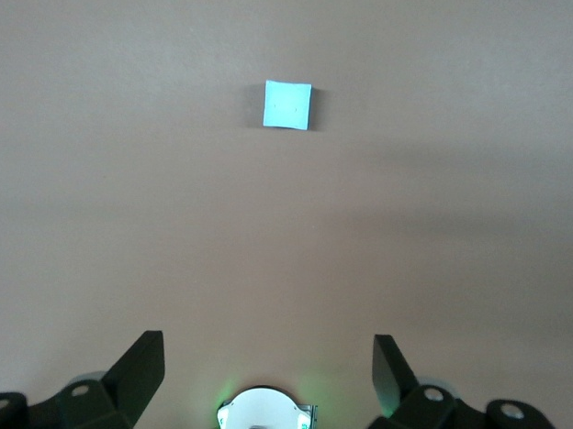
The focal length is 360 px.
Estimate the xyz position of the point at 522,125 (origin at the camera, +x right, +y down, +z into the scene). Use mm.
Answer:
(353, -134, 527)

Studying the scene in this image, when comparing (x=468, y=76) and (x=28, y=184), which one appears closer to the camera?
(x=468, y=76)

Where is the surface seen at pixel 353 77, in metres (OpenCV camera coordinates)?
(0.099, -0.201, 0.522)

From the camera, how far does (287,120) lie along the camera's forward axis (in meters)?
0.487

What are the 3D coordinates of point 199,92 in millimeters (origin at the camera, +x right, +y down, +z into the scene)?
(-131, -185, 539)

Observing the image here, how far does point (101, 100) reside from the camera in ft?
1.805

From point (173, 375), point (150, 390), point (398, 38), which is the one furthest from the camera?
point (173, 375)

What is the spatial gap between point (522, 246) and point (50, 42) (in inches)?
31.61

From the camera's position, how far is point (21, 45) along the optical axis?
53.4cm

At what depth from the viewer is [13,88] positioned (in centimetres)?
55.3

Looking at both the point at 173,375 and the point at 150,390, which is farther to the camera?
the point at 173,375

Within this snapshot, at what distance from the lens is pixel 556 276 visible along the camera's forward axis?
591mm

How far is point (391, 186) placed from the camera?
56.4cm

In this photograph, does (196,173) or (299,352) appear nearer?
(196,173)

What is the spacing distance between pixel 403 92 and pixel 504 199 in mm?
238

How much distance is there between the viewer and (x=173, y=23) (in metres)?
0.514

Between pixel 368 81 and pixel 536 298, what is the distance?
1.545 ft

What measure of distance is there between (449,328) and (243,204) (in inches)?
16.85

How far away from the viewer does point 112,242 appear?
0.617 m

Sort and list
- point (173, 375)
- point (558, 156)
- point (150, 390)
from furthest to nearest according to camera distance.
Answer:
point (173, 375) → point (558, 156) → point (150, 390)

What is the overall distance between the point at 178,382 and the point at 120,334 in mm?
149

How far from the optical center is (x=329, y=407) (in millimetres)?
696

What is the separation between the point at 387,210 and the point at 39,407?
53.1 centimetres
